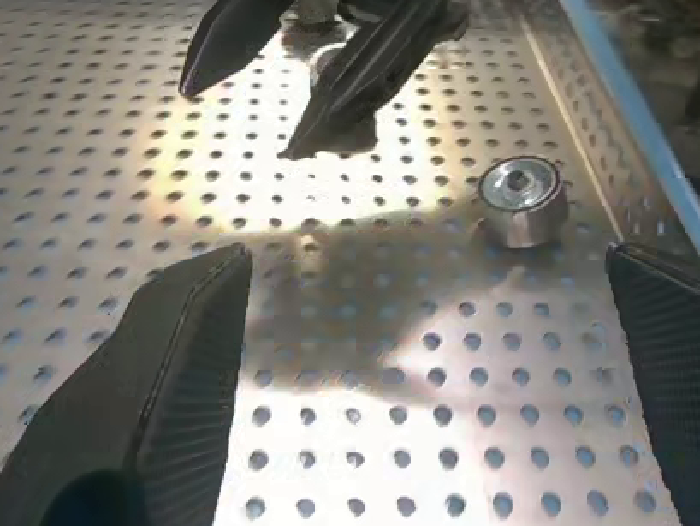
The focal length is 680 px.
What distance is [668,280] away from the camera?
8.5cm

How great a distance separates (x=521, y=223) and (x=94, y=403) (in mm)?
225

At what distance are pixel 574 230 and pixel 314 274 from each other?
0.115m

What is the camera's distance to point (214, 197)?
11.59 inches

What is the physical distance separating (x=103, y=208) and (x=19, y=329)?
0.065 meters

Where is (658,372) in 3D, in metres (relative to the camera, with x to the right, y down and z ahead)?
(0.041, 0.015, 0.090)

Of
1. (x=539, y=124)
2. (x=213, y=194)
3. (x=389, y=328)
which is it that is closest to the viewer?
(x=389, y=328)

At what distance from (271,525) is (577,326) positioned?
131 mm

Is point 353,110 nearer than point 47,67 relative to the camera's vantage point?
Yes

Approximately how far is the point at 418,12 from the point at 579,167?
0.126 m

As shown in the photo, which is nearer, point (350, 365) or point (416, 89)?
point (350, 365)

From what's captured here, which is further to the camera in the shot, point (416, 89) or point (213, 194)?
point (416, 89)

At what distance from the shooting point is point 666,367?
8.7 cm

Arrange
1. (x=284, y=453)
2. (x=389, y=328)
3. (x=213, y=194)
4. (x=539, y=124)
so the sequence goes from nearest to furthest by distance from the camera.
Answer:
(x=284, y=453), (x=389, y=328), (x=213, y=194), (x=539, y=124)

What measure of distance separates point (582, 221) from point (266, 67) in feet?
0.620

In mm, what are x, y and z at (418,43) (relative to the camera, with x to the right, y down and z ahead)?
(25, -81, 243)

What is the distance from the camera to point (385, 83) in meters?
0.235

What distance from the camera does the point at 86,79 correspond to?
0.350 metres

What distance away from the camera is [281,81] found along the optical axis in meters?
0.358

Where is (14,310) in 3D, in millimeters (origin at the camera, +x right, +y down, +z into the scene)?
(-123, 18, 249)

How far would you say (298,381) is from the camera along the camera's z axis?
0.234 m

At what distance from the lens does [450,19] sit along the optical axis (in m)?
0.258

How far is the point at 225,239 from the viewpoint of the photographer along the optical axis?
27.8cm
